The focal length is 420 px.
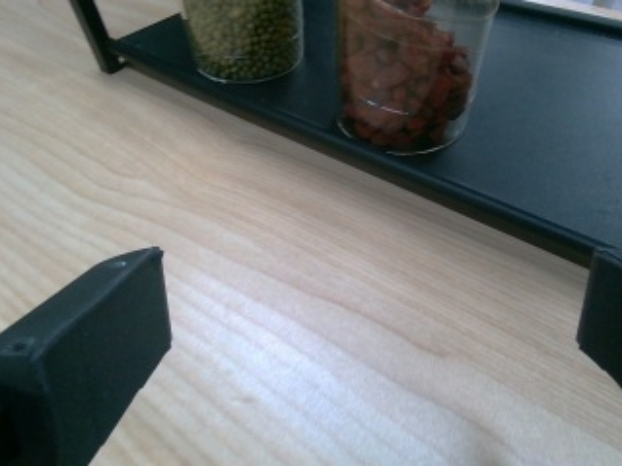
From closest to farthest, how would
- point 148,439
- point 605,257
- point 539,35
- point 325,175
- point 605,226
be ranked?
point 605,257 → point 148,439 → point 605,226 → point 325,175 → point 539,35

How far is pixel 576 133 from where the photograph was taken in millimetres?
193

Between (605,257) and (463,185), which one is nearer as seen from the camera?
(605,257)

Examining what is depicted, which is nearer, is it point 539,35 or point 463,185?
point 463,185

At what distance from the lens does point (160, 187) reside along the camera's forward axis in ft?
0.65

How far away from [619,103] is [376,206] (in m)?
0.14

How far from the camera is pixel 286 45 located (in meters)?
0.23

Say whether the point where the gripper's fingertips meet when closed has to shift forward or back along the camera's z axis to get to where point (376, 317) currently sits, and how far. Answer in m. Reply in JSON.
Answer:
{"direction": "forward", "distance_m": 0.036}

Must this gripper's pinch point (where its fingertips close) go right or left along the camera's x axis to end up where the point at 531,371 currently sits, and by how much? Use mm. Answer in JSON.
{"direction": "right", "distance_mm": 55}

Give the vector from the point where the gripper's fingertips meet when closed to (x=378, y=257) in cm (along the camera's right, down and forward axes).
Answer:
(1.1, 0.3, 5.3)

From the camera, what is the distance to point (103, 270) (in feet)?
0.26

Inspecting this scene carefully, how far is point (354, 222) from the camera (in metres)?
0.18

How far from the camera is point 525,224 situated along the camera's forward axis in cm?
15.7

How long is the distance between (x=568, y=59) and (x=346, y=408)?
0.784 ft

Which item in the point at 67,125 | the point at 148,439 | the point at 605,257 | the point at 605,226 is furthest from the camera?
the point at 67,125

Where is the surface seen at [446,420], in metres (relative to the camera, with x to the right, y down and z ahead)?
(0.040, 0.056, 0.123)

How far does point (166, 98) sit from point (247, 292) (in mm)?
147

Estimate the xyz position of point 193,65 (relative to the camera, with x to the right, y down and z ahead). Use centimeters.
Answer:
(-6.7, -9.6, 24.5)

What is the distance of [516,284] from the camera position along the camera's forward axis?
0.15 meters

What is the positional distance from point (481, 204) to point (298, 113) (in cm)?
10.1

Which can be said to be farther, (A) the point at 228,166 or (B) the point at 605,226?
(A) the point at 228,166

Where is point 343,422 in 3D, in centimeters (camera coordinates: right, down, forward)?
(1.0, 5.6, 12.5)

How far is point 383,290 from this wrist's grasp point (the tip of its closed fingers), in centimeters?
4.6

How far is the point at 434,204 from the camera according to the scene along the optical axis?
182 mm

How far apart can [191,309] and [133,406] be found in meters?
0.04

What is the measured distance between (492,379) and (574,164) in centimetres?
10.9

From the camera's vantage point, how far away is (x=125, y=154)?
0.703 ft
